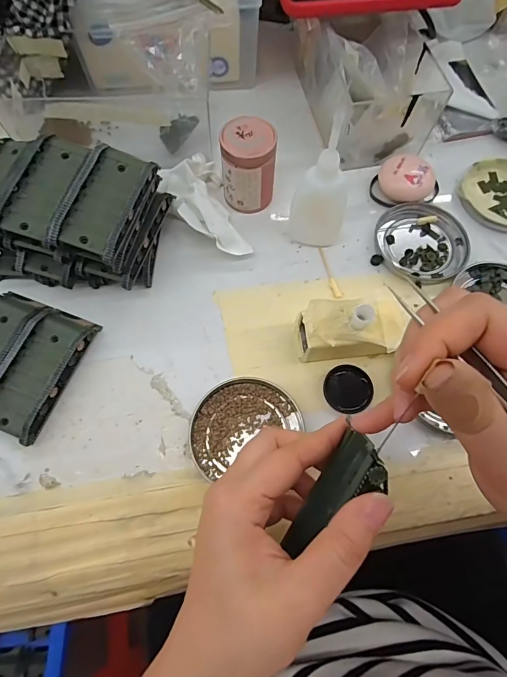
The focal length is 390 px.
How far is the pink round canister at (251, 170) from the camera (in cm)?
33.3
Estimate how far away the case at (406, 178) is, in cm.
35.8
